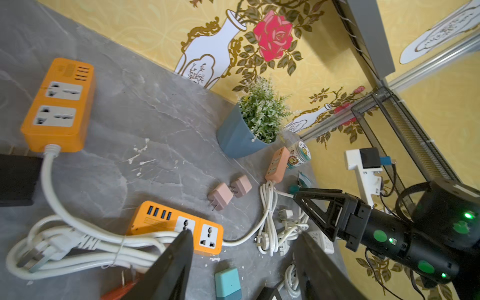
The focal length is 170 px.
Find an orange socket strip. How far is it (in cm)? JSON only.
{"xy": [154, 217], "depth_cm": 26.3}
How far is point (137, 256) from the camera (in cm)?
22.0
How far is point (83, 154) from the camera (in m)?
0.262
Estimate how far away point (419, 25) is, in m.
0.499
